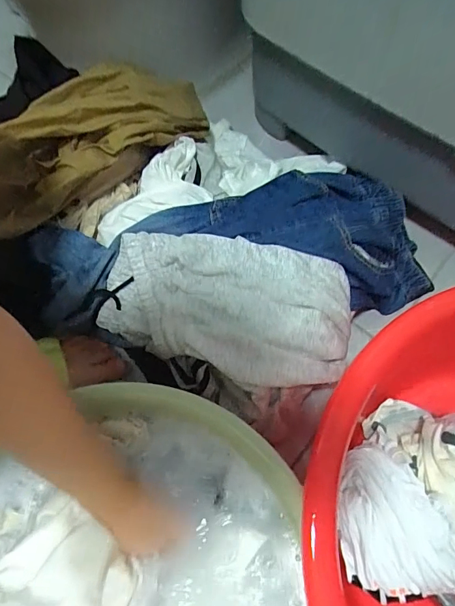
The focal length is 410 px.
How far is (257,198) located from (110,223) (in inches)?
7.53

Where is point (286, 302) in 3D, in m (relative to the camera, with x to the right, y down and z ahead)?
(0.065, -0.001, 0.455)

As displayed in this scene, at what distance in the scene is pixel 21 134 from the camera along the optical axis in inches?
18.07

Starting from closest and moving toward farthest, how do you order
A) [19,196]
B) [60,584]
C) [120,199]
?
1. [60,584]
2. [19,196]
3. [120,199]

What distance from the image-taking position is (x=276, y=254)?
0.483 metres

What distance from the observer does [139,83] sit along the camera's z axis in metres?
0.522

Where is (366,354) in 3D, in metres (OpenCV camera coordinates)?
(0.133, 0.049, 0.394)

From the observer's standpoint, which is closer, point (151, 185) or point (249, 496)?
point (249, 496)

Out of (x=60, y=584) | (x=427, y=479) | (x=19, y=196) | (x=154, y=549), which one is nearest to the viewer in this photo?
(x=60, y=584)

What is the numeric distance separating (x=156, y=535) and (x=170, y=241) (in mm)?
304

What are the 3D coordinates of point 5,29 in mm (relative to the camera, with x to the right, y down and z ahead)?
(-341, -420, 636)

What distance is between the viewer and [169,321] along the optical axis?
0.452 metres

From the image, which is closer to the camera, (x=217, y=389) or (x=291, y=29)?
(x=291, y=29)

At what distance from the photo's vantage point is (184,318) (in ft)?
1.479

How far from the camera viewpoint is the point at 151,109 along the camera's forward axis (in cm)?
50.7

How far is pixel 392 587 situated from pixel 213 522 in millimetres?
180

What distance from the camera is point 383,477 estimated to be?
1.365ft

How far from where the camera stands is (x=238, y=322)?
0.440 m

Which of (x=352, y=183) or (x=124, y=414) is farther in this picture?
(x=352, y=183)

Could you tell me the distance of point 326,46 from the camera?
0.471 metres

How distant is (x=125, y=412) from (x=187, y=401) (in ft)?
0.224

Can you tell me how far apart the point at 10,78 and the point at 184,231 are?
0.473 m

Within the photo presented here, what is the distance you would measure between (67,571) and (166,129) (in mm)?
481
